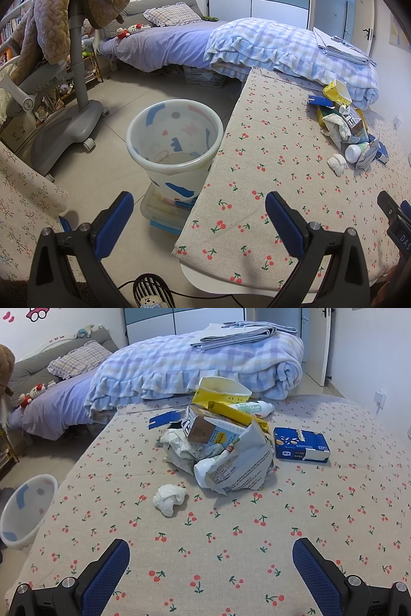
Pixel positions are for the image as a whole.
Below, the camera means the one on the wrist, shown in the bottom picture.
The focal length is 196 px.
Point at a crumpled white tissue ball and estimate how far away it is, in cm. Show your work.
Position in the image: (169, 498)
Edge pixels: (158, 510), (178, 486)
Apparent span = √((178 - 158)² + (510 - 486)²) = 31 px
Actual span ≈ 3.8 cm
Depth = focal length × actual span / apparent span = 196 × 3.8 / 31 = 24.0 cm
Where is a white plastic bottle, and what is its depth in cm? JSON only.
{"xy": [252, 408], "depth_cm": 36.8}
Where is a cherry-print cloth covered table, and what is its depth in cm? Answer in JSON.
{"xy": [243, 546], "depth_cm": 19.5}
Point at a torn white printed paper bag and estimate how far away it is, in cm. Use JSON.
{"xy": [236, 468], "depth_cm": 23.4}
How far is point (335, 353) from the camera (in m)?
1.326
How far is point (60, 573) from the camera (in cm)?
16.6
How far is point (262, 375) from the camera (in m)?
0.390
